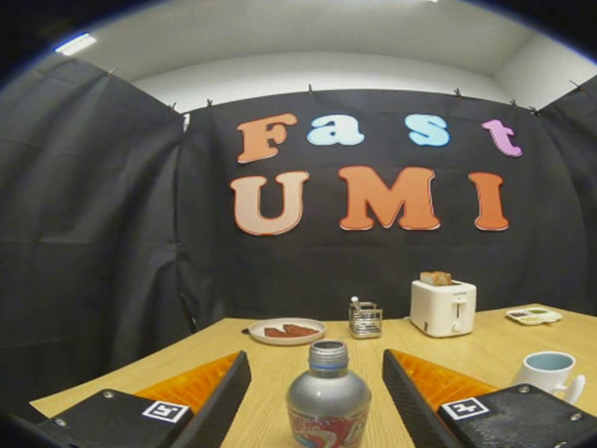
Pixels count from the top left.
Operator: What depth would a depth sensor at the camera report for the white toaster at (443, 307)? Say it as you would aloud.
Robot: five hundred seventy-seven millimetres
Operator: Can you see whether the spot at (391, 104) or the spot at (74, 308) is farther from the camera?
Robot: the spot at (391, 104)
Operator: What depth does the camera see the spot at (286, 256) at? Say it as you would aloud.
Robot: nine hundred thirty-four millimetres
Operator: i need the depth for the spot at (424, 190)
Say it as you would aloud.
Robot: eight hundred sixty-nine millimetres
